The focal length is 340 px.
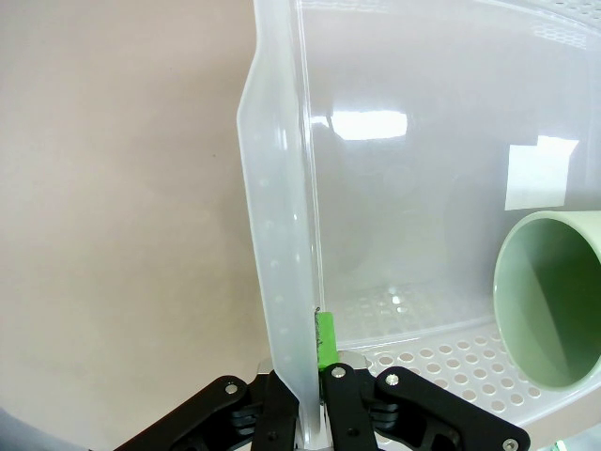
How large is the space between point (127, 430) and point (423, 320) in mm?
287

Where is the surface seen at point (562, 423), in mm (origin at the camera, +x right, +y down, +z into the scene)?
(288, 212, 247)

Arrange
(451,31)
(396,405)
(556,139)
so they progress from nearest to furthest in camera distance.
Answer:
(396,405)
(451,31)
(556,139)

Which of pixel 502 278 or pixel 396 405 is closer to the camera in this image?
pixel 396 405

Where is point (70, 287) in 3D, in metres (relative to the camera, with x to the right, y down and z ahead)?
(-0.166, 0.041, 0.205)

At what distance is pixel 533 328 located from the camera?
7.00 inches

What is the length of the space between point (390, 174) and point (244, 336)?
0.13m

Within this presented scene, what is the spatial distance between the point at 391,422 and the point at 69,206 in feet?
0.70

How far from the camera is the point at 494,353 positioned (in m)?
0.19

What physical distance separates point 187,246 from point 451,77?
17.5 cm

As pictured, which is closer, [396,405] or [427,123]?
[396,405]

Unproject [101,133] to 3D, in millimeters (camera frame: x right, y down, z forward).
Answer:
(-115, -56, 169)

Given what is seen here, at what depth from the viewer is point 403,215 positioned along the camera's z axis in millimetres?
184

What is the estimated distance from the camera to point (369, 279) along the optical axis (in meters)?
0.20

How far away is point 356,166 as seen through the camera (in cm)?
17.3

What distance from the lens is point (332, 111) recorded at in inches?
6.42

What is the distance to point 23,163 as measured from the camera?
175mm

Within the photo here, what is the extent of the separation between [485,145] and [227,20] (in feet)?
0.50

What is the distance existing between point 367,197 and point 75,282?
0.20 meters

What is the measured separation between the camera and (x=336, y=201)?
181mm

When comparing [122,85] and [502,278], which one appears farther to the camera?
[502,278]

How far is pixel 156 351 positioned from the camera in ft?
0.72

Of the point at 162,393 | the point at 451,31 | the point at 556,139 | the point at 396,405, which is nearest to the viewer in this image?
the point at 396,405
